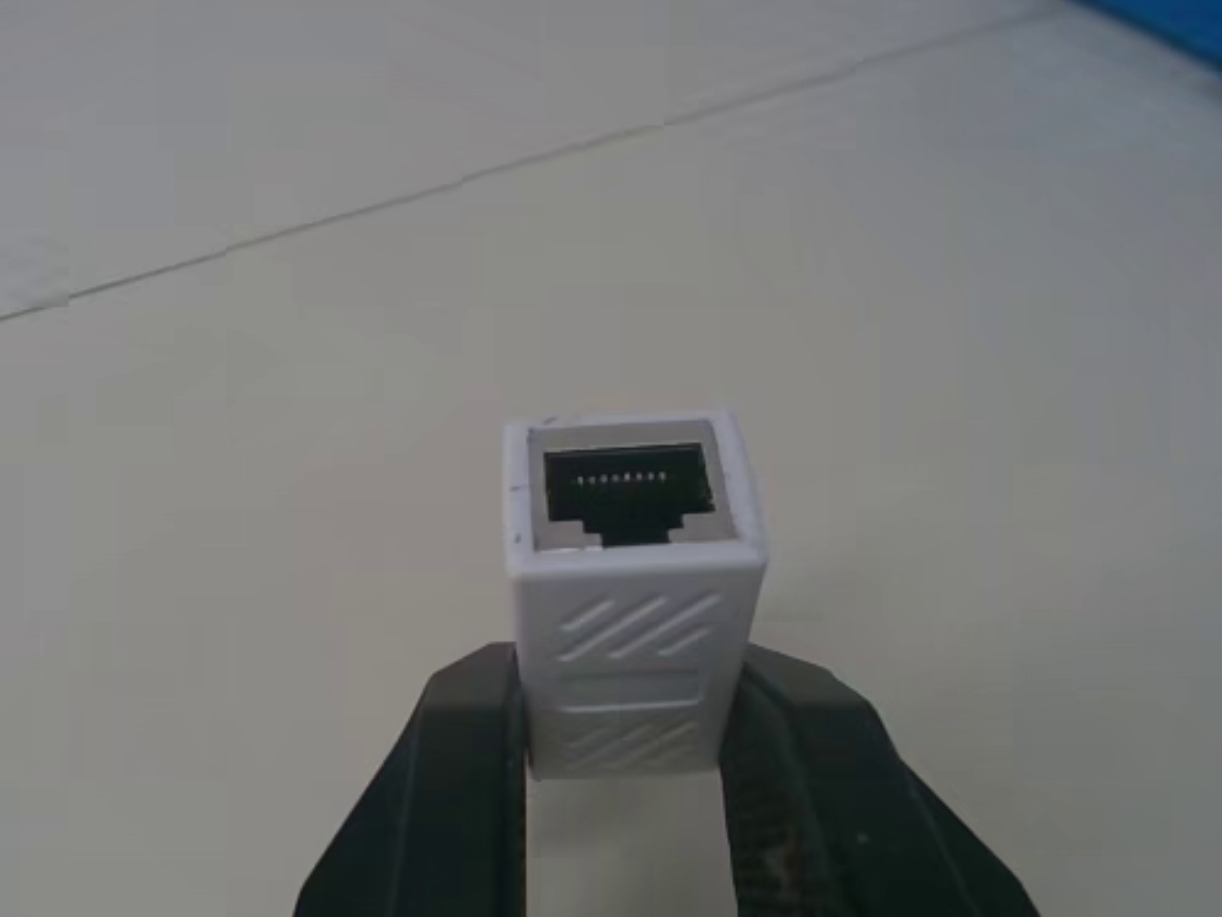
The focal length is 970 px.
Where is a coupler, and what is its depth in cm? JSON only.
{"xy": [633, 591], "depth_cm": 8.0}
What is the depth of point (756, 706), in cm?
8.2
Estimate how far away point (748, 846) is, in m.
0.082
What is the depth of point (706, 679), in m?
0.087
